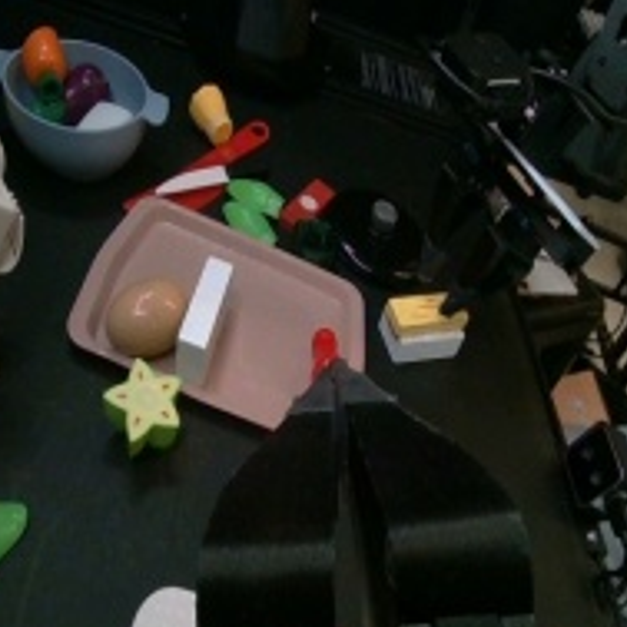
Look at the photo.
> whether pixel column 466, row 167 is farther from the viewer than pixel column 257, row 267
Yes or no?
No
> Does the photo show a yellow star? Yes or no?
Yes
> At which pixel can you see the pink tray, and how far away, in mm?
column 270, row 320, 461 mm
